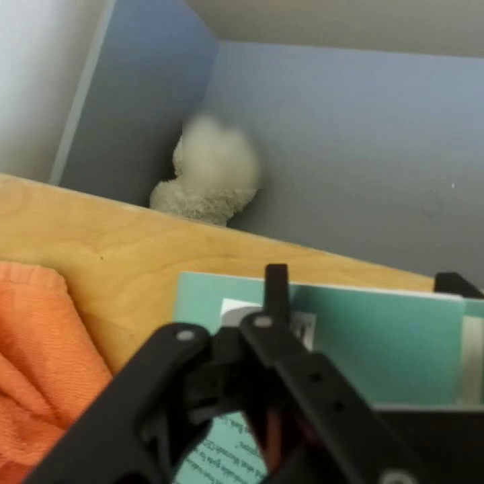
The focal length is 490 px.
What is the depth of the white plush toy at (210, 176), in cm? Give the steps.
Actual span ~ 8.7 cm
Edge pixels: (172, 157), (253, 198)
Span in pixels = sqrt((253 - 172)**2 + (198 - 157)**2) = 91 px
Depth = focal length * actual span / span in pixels = 490 * 8.7 / 91 = 46.8 cm
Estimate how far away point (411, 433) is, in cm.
8.9
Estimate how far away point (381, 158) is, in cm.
46.9
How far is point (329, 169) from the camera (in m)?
0.488
